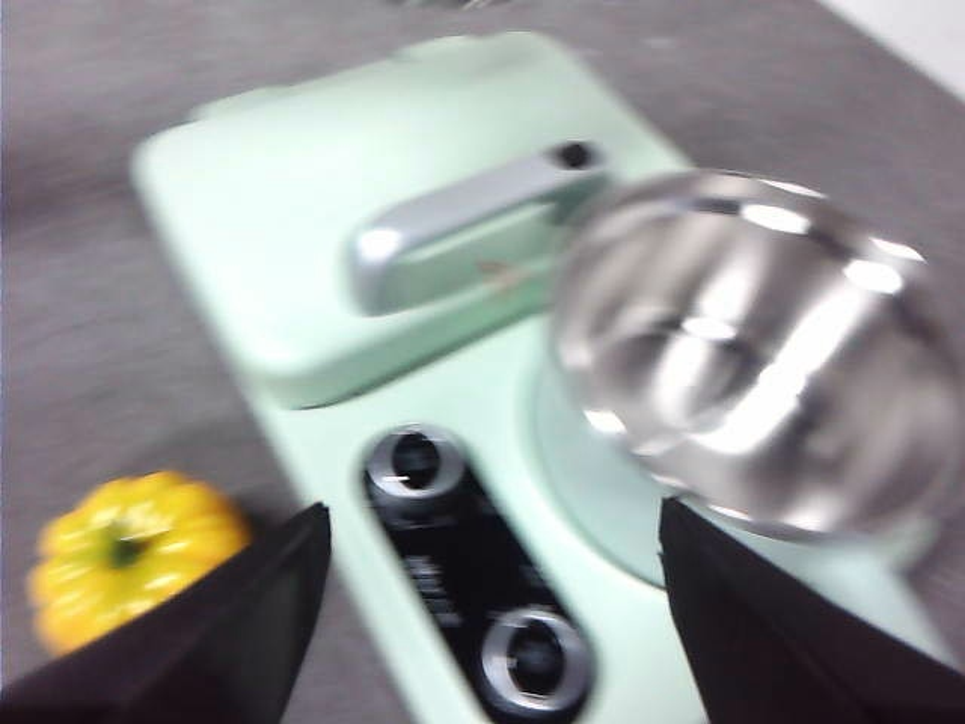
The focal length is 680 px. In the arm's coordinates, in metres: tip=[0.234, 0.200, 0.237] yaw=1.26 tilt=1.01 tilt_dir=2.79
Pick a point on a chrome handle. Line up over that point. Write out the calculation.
Chrome handle: at (463, 201)
Spot straight below the gripper: (460, 696)
Offset right in the picture ≈ -0.009 m
Offset up in the picture ≈ 0.176 m
Picture right, in the arm's axes = (cos(yaw), sin(yaw)) = (cos(1.26), sin(1.26)) = (0.306, 0.952)
Picture up, in the arm's axes = (-sin(yaw), cos(yaw)) = (-0.952, 0.306)
Move = offset right · picture right + offset up · picture up = -0.009 · (0.306, 0.952) + 0.176 · (-0.952, 0.306) = (-0.170, 0.045) m
Target = tip + move = (0.234, 0.200) + (-0.170, 0.045) = (0.064, 0.245) m
Distance to move = √((-0.170)² + 0.045²) = 0.176 m
Already lined up (within 0.02 m)? 0.176 ≥ 0.02, so no
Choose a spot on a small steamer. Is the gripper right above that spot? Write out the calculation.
Small steamer: at (754, 353)
Spot straight below the gripper: (460, 696)
Offset right in the picture ≈ 0.119 m
Offset up in the picture ≈ 0.127 m
Picture right, in the arm's axes = (cos(yaw), sin(yaw)) = (cos(1.26), sin(1.26)) = (0.306, 0.952)
Picture up, in the arm's axes = (-sin(yaw), cos(yaw)) = (-0.952, 0.306)
Move = offset right · picture right + offset up · picture up = 0.119 · (0.306, 0.952) + 0.127 · (-0.952, 0.306) = (-0.084, 0.152) m
Target = tip + move = (0.234, 0.200) + (-0.084, 0.152) = (0.150, 0.352) m
Distance to move = √((-0.084)² + 0.152²) = 0.174 m
Lined up (within 0.02 m)? 0.174 ≥ 0.02, so no
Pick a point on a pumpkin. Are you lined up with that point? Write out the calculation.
Pumpkin: at (127, 552)
Spot straight below the gripper: (460, 696)
Offset right in the picture ≈ -0.133 m
Offset up in the picture ≈ 0.050 m
Picture right, in the arm's axes = (cos(yaw), sin(yaw)) = (cos(1.26), sin(1.26)) = (0.306, 0.952)
Picture up, in the arm's axes = (-sin(yaw), cos(yaw)) = (-0.952, 0.306)
Move = offset right · picture right + offset up · picture up = -0.133 · (0.306, 0.952) + 0.050 · (-0.952, 0.306) = (-0.088, -0.111) m
Target = tip + move = (0.234, 0.200) + (-0.088, -0.111) = (0.146, 0.089) m
Distance to move = √((-0.088)² + (-0.111)²) = 0.142 m
Lined up (within 0.02 m)? 0.142 ≥ 0.02, so no
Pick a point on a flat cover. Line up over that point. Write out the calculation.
Flat cover: at (315, 196)
Spot straight below the gripper: (460, 696)
Offset right in the picture ≈ -0.080 m
Offset up in the picture ≈ 0.210 m
Picture right, in the arm's axes = (cos(yaw), sin(yaw)) = (cos(1.26), sin(1.26)) = (0.306, 0.952)
Picture up, in the arm's axes = (-sin(yaw), cos(yaw)) = (-0.952, 0.306)
Move = offset right · picture right + offset up · picture up = -0.080 · (0.306, 0.952) + 0.210 · (-0.952, 0.306) = (-0.224, -0.012) m
Target = tip + move = (0.234, 0.200) + (-0.224, -0.012) = (0.010, 0.188) m
Distance to move = √((-0.224)² + (-0.012)²) = 0.224 m
Already lined up (within 0.02 m)? 0.224 ≥ 0.02, so no
